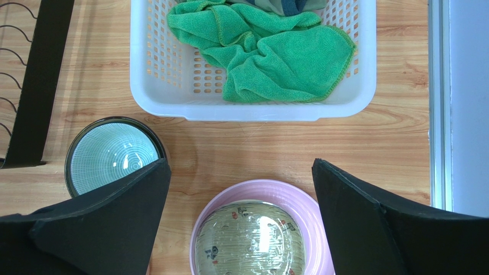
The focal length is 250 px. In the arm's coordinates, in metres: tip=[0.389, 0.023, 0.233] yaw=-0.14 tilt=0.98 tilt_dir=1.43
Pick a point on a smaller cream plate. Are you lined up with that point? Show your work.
Smaller cream plate: pixel (248, 238)
Going straight down, the gripper lands at: (243, 163)
Error right in the picture ~ 0.007 m
Error up in the picture ~ -0.106 m
Picture right, in the arm's axes = (cos(yaw), sin(yaw)) = (cos(-0.14), sin(-0.14)) = (0.990, -0.140)
Picture up, in the arm's axes = (-sin(yaw), cos(yaw)) = (0.140, 0.990)
Move = error right * picture right + error up * picture up = 0.007 * (0.990, -0.140) + (-0.106) * (0.140, 0.990) = (-0.008, -0.106) m
New position = tip + move = (0.389, 0.023) + (-0.008, -0.106) = (0.381, -0.083) m
Length of the move = sqrt((-0.008)**2 + (-0.106)**2) = 0.106 m
Lined up (within 0.02 m)? 0.106 >= 0.02, so no
